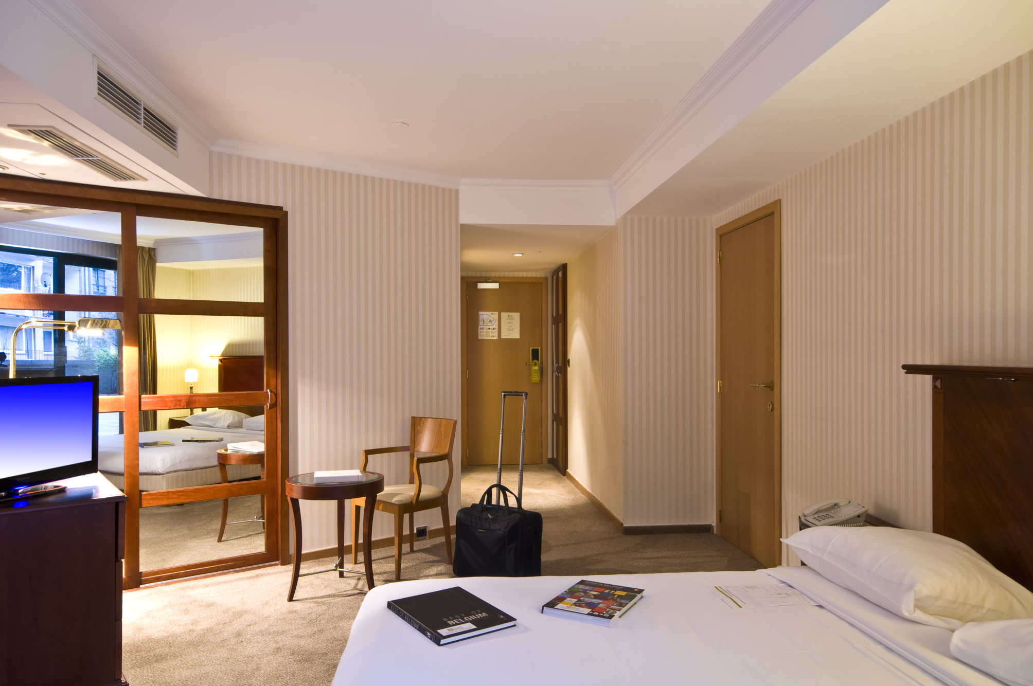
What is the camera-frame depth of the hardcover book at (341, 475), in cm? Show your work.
Edge pixels: (313, 477), (362, 474)
Real size parallel to the image plane ~ 25.0 cm
Size in the image = sqrt((362 - 313)**2 + (477 - 474)**2) = 49 px
Focal length ~ 720 px
Depth = focal length * real size / size in the image = 720 * 25.0 / 49 = 367.3 cm
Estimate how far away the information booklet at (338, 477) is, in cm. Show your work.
Edge pixels: (313, 477), (362, 475)
Real size parallel to the image plane ~ 24.9 cm
Size in the image = sqrt((362 - 313)**2 + (477 - 475)**2) = 49 px
Depth = focal length * real size / size in the image = 720 * 24.9 / 49 = 365.9 cm
